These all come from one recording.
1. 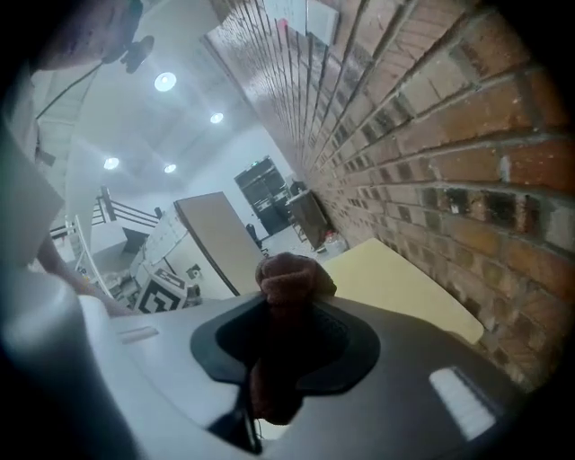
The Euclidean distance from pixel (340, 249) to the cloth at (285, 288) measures 1.69 m.
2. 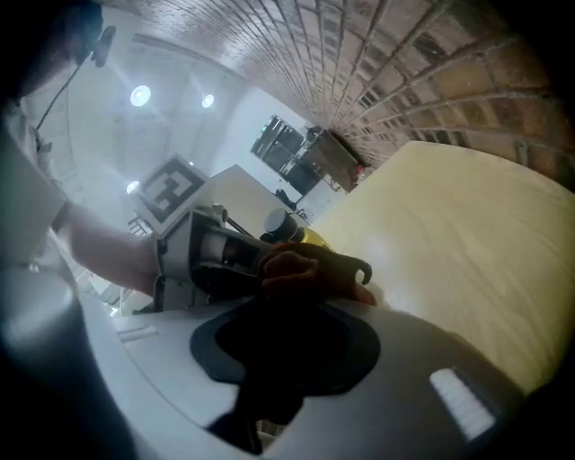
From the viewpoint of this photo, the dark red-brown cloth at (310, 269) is 0.09 m away.
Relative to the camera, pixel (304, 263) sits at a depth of 0.10 m.
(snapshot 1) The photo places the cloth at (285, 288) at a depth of 0.08 m.
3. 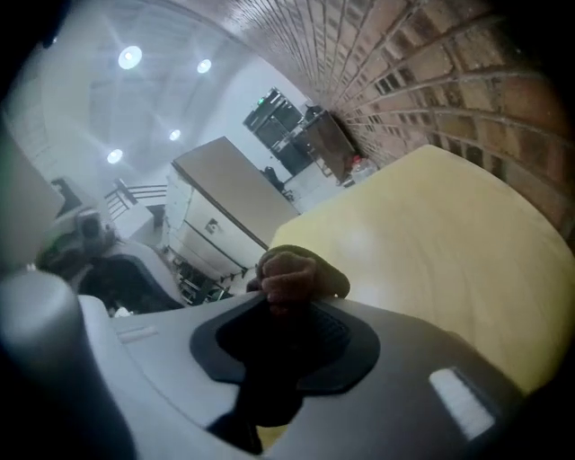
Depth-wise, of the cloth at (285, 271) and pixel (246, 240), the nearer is the cloth at (285, 271).
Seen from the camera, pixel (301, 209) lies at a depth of 2.67 m.
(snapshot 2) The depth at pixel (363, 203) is 0.37 m.
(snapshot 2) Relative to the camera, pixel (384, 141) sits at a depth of 0.54 m.
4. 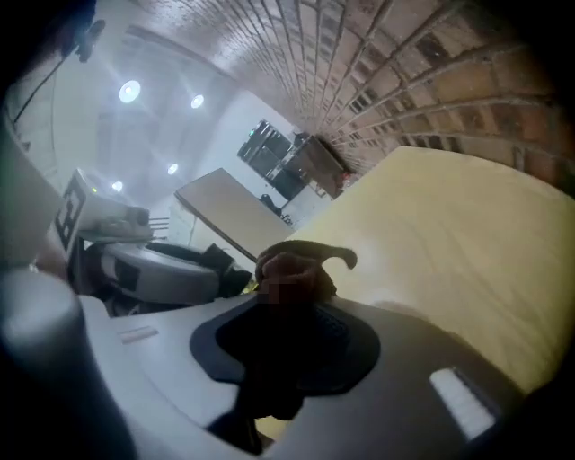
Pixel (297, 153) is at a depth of 1.67 m.
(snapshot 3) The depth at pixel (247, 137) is 4.41 m.
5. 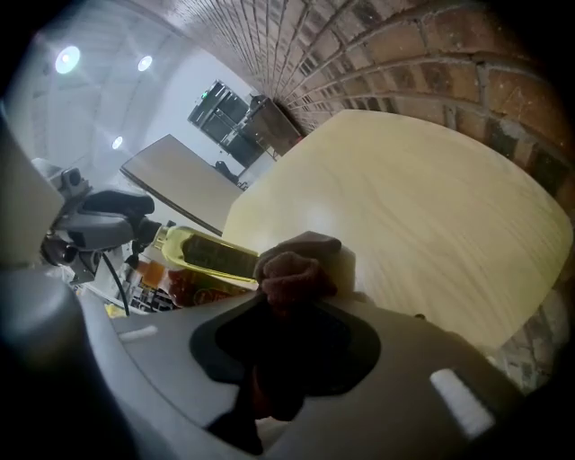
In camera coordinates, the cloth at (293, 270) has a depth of 0.09 m.
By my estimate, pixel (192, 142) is 3.81 m from the camera.
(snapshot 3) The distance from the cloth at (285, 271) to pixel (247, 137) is 5.65 m.
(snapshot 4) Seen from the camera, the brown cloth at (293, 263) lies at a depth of 0.10 m.
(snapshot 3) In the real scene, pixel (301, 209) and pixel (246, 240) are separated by 1.36 m, point to point.
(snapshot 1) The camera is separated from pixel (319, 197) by 2.01 m.
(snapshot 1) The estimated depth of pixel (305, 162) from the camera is 1.43 m.
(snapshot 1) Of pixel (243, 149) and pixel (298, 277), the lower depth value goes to pixel (298, 277).
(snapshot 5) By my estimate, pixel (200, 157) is 1.68 m from the camera.
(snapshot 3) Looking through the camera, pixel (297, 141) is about 4.34 m away.
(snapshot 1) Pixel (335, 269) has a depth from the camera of 0.60 m.
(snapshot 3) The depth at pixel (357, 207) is 0.30 m.
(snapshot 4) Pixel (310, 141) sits 1.59 m from the camera.
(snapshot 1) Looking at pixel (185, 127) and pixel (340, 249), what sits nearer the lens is pixel (340, 249).
